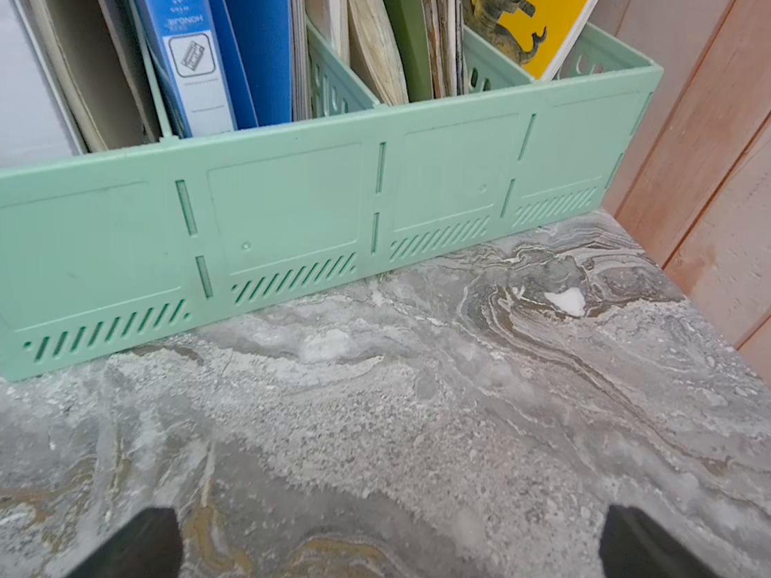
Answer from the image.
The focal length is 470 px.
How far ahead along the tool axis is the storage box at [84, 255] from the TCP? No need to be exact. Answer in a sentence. For the fingertips to be even with the storage box at [84, 255], the arm must advance 0.09 m.
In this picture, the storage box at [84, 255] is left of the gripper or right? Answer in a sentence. The storage box at [84, 255] is positioned to the gripper's left.
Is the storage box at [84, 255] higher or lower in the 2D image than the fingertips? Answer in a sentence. The storage box at [84, 255] is higher in the 2D image.
